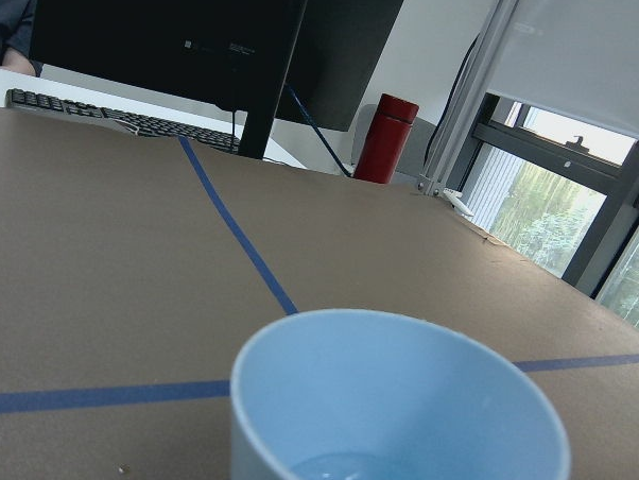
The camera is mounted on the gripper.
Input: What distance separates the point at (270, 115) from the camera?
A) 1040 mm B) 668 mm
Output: B)
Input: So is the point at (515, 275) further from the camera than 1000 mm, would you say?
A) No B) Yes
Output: A)
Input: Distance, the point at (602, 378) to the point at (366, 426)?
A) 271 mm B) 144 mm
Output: A)
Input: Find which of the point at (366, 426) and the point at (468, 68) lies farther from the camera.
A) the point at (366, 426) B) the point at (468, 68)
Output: B)
